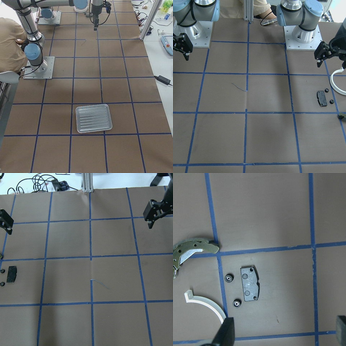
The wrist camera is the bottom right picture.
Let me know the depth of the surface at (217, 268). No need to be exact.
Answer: Approx. 44 cm
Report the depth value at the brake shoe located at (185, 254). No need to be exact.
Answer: Approx. 42 cm
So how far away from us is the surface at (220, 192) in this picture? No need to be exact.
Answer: Approx. 40 cm
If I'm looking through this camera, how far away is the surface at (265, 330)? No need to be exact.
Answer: Approx. 46 cm
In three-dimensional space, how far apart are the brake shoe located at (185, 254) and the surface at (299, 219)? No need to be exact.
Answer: Approx. 29 cm
